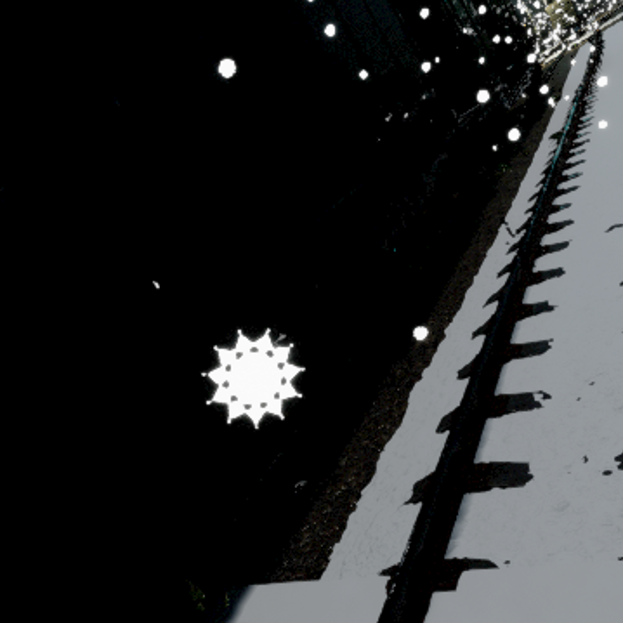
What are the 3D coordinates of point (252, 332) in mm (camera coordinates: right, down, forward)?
(-520, 203, 5001)

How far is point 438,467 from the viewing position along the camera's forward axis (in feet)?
11.2

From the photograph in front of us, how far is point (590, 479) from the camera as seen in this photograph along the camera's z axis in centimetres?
294

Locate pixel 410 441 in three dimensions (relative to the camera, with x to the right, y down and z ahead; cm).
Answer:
(81, 107, 446)

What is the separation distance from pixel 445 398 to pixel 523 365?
70 centimetres

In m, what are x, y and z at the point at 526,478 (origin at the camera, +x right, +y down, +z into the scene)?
(1.28, 0.99, 3.22)

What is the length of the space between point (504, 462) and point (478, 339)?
83.3 inches

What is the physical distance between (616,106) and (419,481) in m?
11.2

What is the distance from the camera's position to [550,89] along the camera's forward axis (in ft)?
75.7

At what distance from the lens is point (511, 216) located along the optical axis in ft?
30.0

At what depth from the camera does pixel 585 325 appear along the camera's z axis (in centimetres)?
441

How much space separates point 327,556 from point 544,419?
1.76m

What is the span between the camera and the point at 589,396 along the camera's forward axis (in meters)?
3.60

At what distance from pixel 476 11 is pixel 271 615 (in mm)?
17457

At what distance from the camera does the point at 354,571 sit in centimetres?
344

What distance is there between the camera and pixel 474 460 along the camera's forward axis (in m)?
3.63

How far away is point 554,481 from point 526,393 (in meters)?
0.99

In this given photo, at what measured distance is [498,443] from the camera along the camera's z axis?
363cm
